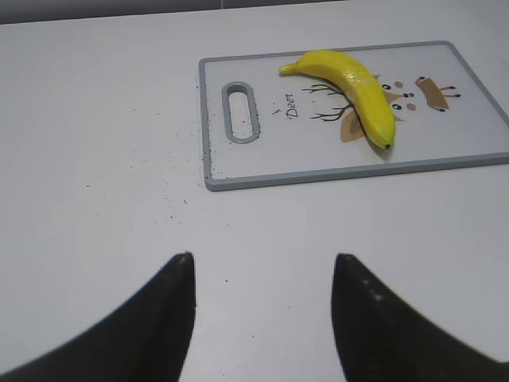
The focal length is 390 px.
Give the horizontal offset in the image from the fingertips to the cutting board located at 477,139. Report lengths in cm.
24.1 cm to the right.
How far in front of the end effector tip, along its axis, is the cutting board located at 477,139? Report lengths in cm.
32.5 cm or so.
